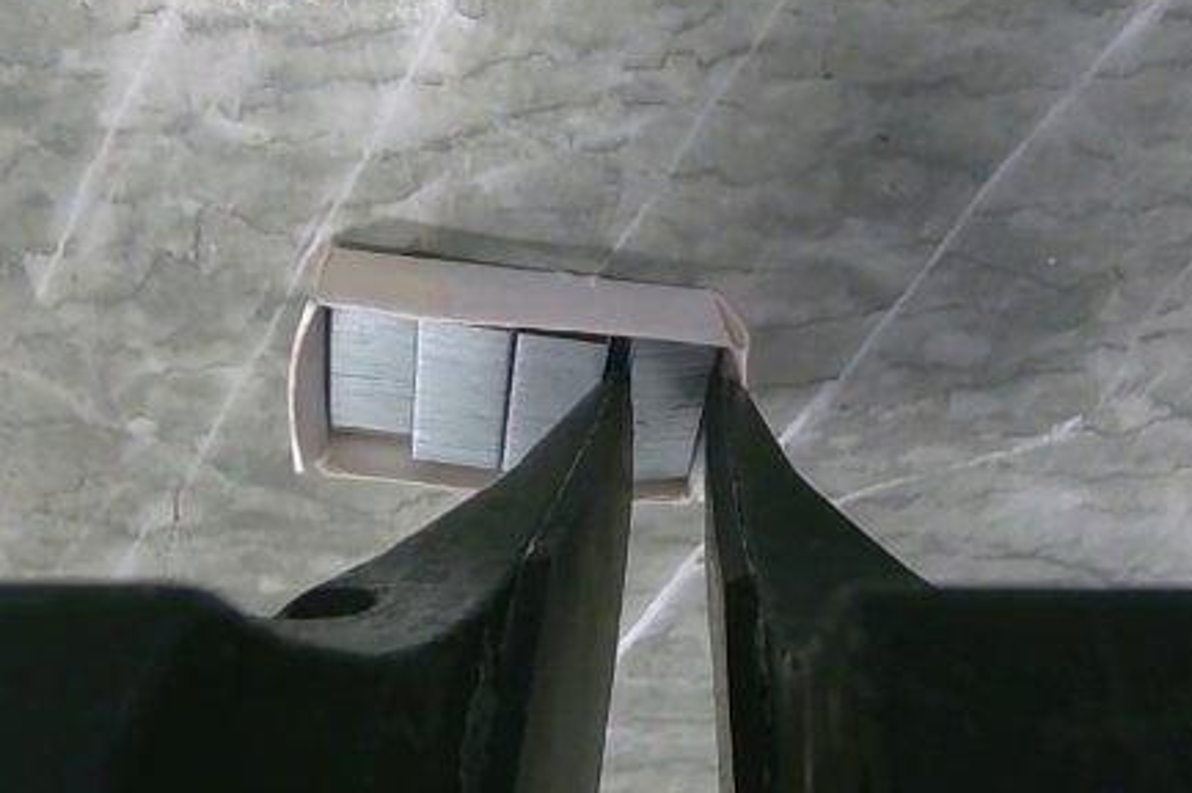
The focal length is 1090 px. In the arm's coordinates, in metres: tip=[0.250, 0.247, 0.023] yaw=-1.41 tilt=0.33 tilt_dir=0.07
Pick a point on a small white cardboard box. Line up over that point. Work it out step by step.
Small white cardboard box: at (419, 386)
Going straight down, the gripper lands at: (663, 378)
Error right in the picture ≈ -0.034 m
Error up in the picture ≈ 0.001 m
Picture right, in the arm's axes = (cos(yaw), sin(yaw)) = (cos(-1.41), sin(-1.41)) = (0.160, -0.987)
Picture up, in the arm's axes = (-sin(yaw), cos(yaw)) = (0.987, 0.160)
Move = error right × picture right + error up × picture up = -0.034 × (0.160, -0.987) + 0.001 × (0.987, 0.160) = (-0.004, 0.034) m
Goal = tip + move = (0.250, 0.247) + (-0.004, 0.034) = (0.246, 0.281) m
Distance to move = √((-0.004)² + 0.034²) = 0.034 m
Lined up already (within 0.02 m)? 0.034 ≥ 0.02, so no
